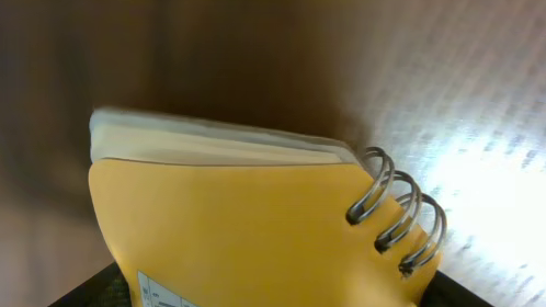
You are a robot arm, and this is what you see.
Depth to point x=178, y=254, please.
Around 7.7 centimeters.
between point x=329, y=135 and point x=63, y=299 which is further from camera
Point x=329, y=135, it's more distant.
I'm checking: point x=80, y=29 further than 16 centimeters from the camera?
No.
What's the depth to point x=491, y=124?
Approximately 8.9 centimeters.
What is the distance between the camera and point x=282, y=24?
It's roughly 8.3 centimeters from the lens.
